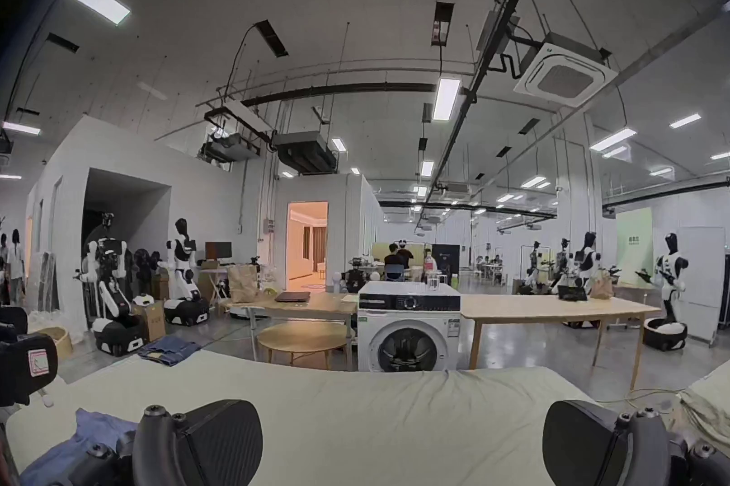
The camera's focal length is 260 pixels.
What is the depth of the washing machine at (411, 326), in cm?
146.7
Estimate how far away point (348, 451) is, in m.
0.535
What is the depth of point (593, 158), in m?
4.991
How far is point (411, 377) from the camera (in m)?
0.975
